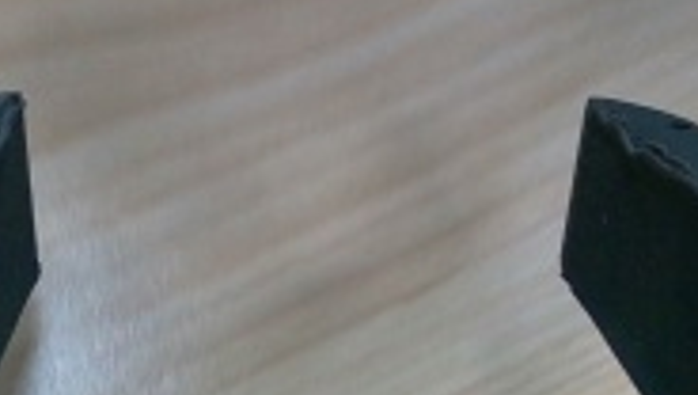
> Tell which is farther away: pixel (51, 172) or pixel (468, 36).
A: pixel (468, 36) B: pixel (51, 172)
A
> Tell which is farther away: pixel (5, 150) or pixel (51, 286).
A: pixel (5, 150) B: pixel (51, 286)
B
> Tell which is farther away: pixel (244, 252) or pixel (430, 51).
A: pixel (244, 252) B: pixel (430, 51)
B
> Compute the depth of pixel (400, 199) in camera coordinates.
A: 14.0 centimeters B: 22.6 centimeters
A
